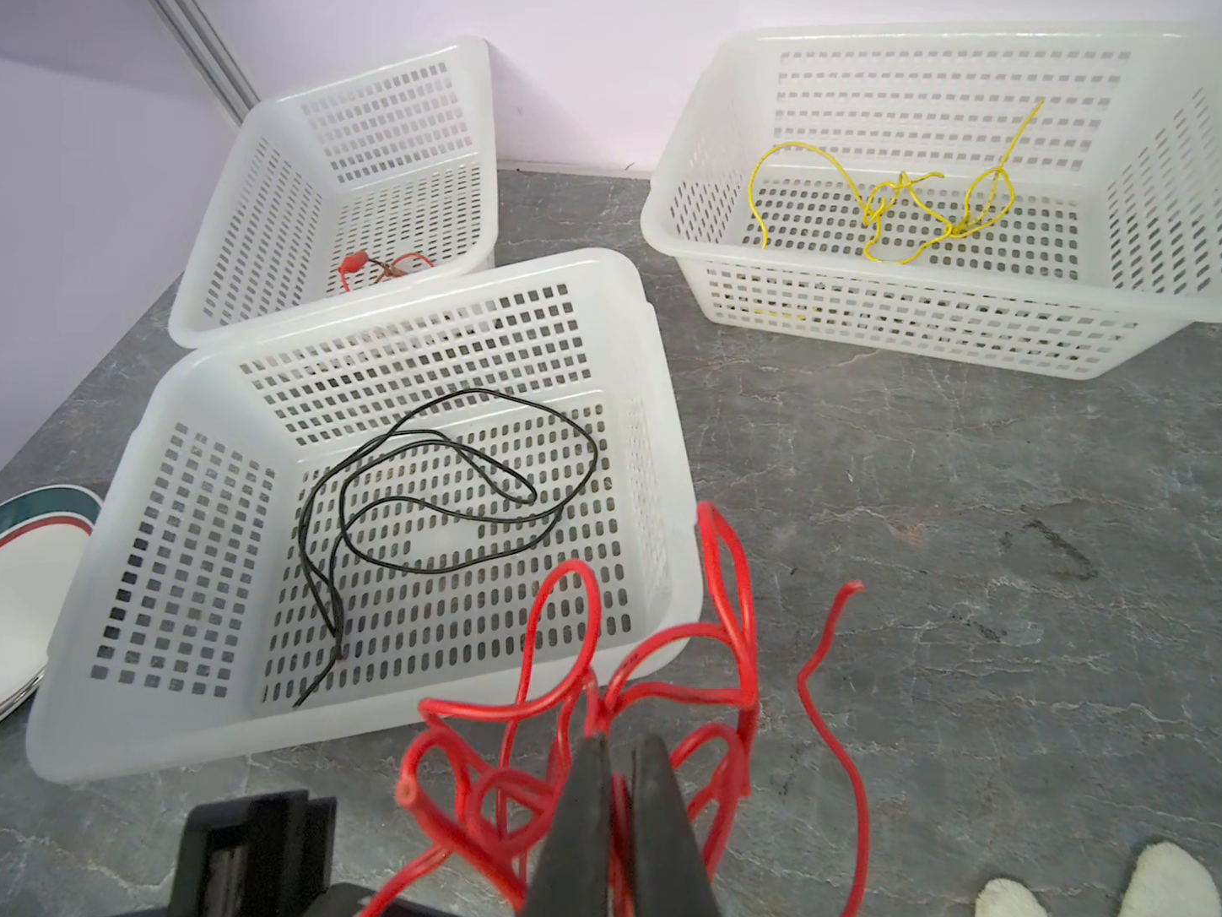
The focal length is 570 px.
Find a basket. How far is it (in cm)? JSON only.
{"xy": [1138, 241], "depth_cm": 39.1}
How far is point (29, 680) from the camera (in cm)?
41.3
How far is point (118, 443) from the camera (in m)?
0.535
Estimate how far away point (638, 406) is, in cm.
34.6
